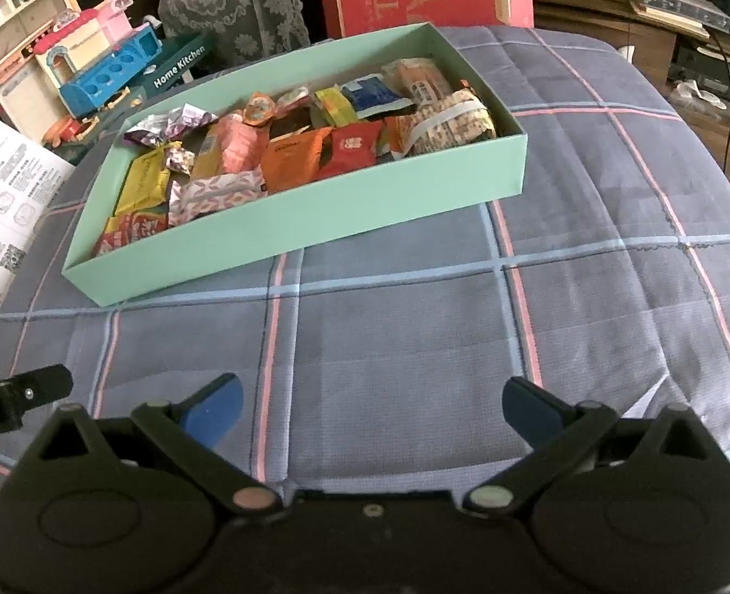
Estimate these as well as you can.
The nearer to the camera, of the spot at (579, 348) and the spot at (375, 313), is the spot at (579, 348).
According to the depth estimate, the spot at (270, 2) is 766 mm from the camera.
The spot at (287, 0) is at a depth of 755 mm.
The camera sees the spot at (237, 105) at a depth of 418 mm.
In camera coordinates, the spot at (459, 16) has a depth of 504 mm.
